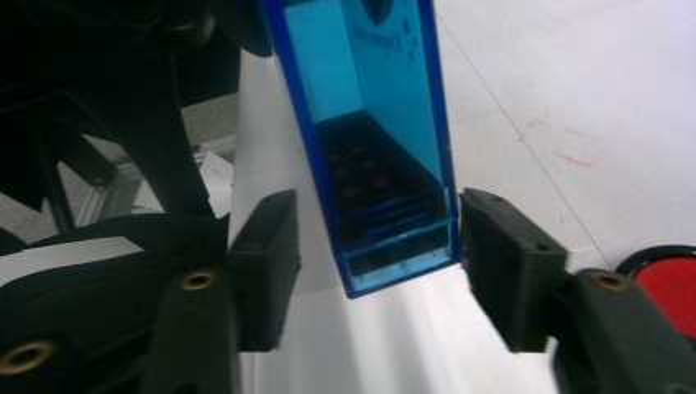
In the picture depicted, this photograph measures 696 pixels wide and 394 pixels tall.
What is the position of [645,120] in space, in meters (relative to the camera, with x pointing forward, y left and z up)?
(0.217, -0.183, 0.047)

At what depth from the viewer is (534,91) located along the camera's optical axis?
25.1 centimetres

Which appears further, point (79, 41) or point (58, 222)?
point (58, 222)

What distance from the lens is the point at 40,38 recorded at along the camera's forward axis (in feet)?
0.842

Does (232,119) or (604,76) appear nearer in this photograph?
(604,76)

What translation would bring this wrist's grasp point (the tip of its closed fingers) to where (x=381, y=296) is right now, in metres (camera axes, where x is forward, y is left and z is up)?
(0.072, -0.009, -0.045)

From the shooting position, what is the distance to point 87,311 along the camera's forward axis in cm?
20.3

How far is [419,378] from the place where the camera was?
0.158 m

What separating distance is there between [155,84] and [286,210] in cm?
32.0

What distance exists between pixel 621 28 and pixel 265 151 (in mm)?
290

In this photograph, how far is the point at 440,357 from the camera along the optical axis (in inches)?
6.35

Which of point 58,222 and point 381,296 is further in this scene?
point 58,222

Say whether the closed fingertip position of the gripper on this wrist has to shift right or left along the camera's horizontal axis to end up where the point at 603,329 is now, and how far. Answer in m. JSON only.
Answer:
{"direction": "right", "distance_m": 0.032}

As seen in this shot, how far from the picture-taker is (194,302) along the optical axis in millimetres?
63

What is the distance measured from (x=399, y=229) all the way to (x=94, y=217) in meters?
1.344

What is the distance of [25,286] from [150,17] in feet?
0.631

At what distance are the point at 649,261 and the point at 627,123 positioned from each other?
10.4cm

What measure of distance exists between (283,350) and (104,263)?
14.0cm

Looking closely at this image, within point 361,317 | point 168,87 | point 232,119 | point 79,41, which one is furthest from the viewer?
point 232,119

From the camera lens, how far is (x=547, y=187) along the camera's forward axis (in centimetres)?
20.2

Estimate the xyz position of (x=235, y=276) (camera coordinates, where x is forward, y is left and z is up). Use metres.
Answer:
(0.070, 0.022, -0.016)

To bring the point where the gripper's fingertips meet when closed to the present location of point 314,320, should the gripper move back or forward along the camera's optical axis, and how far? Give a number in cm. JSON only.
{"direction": "forward", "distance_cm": 7.1}

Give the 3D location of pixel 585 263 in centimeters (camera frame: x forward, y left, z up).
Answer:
(17.3, -11.6, -3.3)

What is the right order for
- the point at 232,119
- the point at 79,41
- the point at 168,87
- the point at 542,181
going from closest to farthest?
the point at 542,181, the point at 79,41, the point at 168,87, the point at 232,119

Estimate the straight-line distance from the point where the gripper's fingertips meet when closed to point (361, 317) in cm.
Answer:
8.7

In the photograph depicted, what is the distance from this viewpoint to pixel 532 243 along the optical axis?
0.071m

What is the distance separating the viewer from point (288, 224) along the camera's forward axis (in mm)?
87
